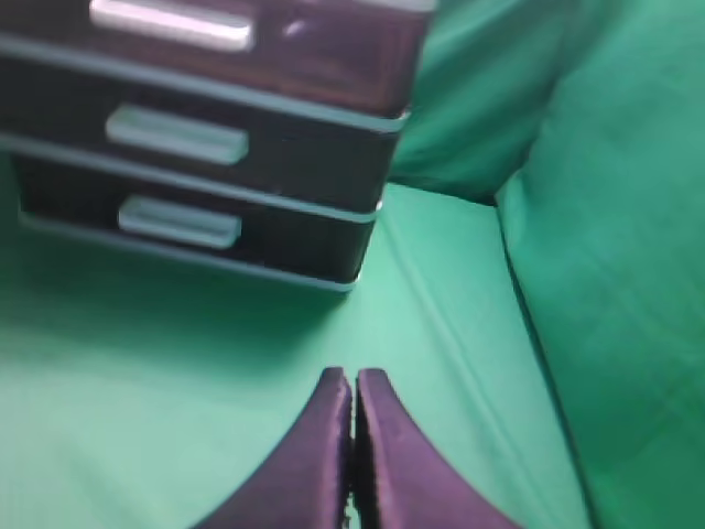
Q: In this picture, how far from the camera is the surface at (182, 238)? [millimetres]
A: 448 mm
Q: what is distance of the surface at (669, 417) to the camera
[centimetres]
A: 38 cm
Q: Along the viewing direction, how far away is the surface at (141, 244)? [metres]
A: 0.49 m
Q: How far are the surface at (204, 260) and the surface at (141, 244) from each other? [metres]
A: 0.06 m
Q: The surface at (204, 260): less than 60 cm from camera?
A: Yes
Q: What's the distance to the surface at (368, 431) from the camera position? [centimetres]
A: 9 cm
